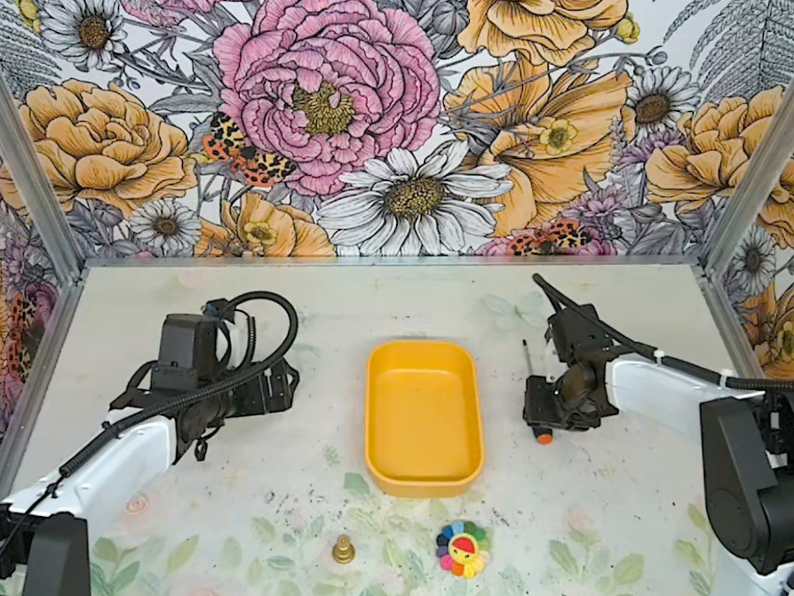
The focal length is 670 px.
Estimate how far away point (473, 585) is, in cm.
86.9
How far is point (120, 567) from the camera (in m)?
0.884
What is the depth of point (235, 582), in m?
0.869
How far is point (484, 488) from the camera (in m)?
0.956
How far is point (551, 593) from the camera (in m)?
0.864
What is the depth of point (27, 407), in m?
1.100
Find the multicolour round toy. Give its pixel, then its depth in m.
(463, 550), 0.883 m
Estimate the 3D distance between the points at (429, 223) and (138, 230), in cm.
53.1
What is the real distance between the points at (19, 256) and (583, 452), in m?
0.944
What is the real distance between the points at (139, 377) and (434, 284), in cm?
63.3
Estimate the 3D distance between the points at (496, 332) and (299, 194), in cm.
41.4
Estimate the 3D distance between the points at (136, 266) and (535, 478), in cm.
79.9
